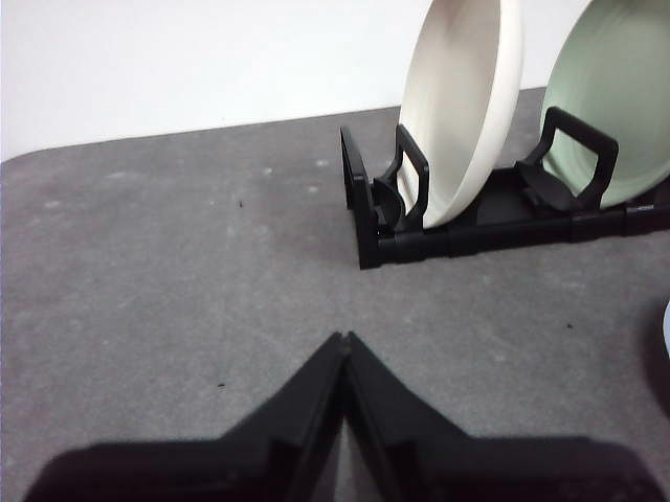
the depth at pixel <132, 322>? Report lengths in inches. 13.4 in.
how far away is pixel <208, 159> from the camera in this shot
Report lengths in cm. 60.6 cm.
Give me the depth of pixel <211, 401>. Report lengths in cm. 27.5 cm.
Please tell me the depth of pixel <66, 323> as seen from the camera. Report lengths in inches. 13.6 in.
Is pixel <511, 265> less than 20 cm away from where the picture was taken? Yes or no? No.
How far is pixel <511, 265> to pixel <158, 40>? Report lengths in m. 0.564 m.
